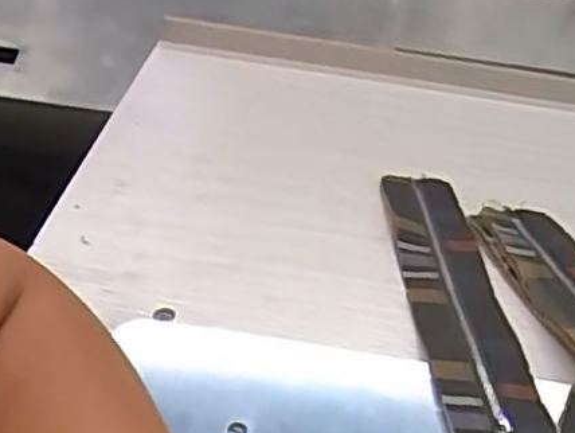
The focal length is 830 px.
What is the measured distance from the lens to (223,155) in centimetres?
61.6

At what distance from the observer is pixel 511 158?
66.6 centimetres

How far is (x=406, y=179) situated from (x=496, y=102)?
0.191m

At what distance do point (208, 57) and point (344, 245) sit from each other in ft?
0.984

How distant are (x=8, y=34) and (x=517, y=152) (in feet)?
2.163

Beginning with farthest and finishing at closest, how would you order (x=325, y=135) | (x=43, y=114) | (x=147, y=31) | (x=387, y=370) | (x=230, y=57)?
1. (x=147, y=31)
2. (x=43, y=114)
3. (x=230, y=57)
4. (x=325, y=135)
5. (x=387, y=370)

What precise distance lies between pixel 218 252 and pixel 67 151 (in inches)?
15.94

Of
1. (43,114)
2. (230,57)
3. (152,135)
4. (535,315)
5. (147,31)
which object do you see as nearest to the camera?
(535,315)

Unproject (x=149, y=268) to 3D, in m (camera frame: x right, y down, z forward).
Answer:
(-0.082, 0.031, 0.498)

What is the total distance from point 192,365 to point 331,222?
15.0 cm

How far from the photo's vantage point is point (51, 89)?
97.1 centimetres

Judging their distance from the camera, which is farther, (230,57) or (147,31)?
(147,31)

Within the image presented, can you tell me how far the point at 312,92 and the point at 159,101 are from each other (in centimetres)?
13.7

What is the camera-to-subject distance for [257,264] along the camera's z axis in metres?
0.517

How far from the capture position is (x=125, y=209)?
539 millimetres

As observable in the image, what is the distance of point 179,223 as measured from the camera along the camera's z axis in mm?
540

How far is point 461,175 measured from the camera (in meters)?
0.626

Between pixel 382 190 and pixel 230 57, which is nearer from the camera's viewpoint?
pixel 382 190

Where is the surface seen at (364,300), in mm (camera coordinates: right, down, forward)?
(46, 50, 497)

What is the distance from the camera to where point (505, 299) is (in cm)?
51.4

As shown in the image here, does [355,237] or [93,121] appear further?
[93,121]

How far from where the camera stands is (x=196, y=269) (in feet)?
1.640

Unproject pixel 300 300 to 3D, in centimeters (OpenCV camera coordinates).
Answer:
(0.8, 5.0, 49.6)
